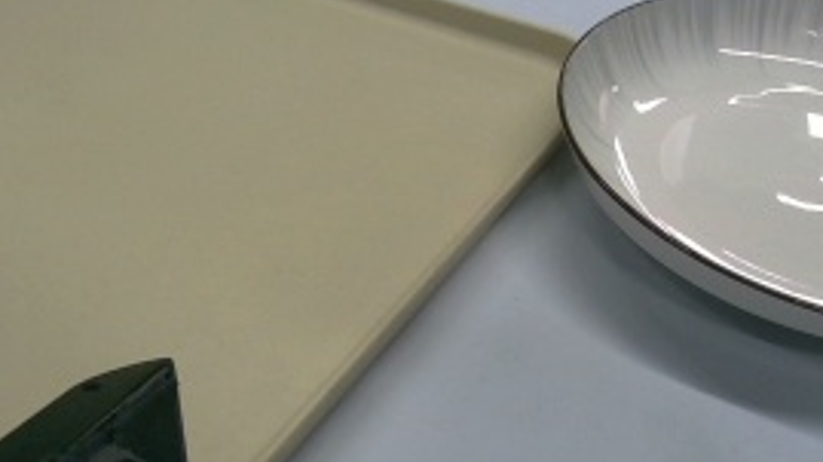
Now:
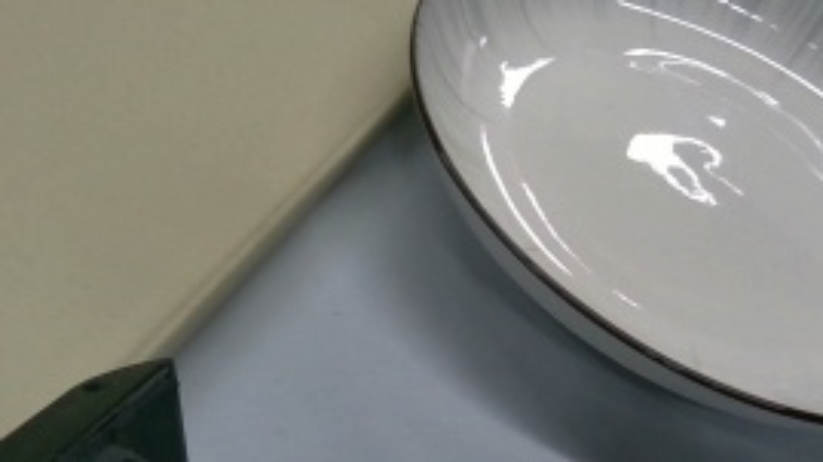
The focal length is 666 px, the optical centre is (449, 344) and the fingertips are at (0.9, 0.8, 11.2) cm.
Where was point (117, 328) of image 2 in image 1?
[343, 332]
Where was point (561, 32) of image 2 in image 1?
[679, 80]
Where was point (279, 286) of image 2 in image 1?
[469, 285]
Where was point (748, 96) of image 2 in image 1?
out of view
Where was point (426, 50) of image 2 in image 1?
[570, 103]
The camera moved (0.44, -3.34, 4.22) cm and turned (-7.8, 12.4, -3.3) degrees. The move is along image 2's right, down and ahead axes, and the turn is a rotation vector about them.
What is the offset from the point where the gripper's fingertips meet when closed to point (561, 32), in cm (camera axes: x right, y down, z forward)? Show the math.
Same point in image 1: (679, 80)
Lens distortion: small
With the camera's turn undone = (679, 80) rotated by (7.8, -12.4, 3.3) degrees = (553, -4)
Parallax in y = -4 - 32 = -36 px
Pixels from centre = -4 - 344 = -348 px
Depth = (focal length * move down - pixels from centre * move ahead) / parallax = (666 * (-3.34) - (-348) * 4.22) / (-36) = (-2224.44 - (-1468.56)) / (-36) = -755.88 / (-36) = 21.0 cm
Right of the camera = (x - centre x) * depth / focal length = (561 - 449) * 21.0 / 666 = 3.5 cm
Down from the camera = (y - centre y) * depth / focal length = (32 - 344) * 21.0 / 666 = -9.8 cm
Offset = (right, down, depth) - fingertips = (3.5, -9.8, 21.0) - (0.9, 0.8, 11.2) = (2.6, -10.6, 9.8) cm
Would the fingertips close on that exact spot? no
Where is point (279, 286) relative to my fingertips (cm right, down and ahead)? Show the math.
Same point in image 1: (469, 285)
Lens distortion: small
With the camera's turn undone = (469, 285) rotated by (7.8, -12.4, 3.3) degrees = (328, 187)
Parallax in y = 187 - 286 = -99 px
Pixels from centre = 187 - 344 = -157 px
Depth = (focal length * move down - pixels from centre * move ahead) / parallax = (666 * (-3.34) - (-157) * 4.22) / (-99) = (-2224.44 - (-662.54)) / (-99) = -1561.9 / (-99) = 15.8 cm
Right of the camera = (x - centre x) * depth / focal length = (279 - 449) * 15.8 / 666 = -4.0 cm
Down from the camera = (y - centre y) * depth / focal length = (286 - 344) * 15.8 / 666 = -1.4 cm
Offset = (right, down, depth) - fingertips = (-4.0, -1.4, 15.8) - (0.9, 0.8, 11.2) = (-4.9, -2.2, 4.6) cm
Would the fingertips close on that exact spot? no
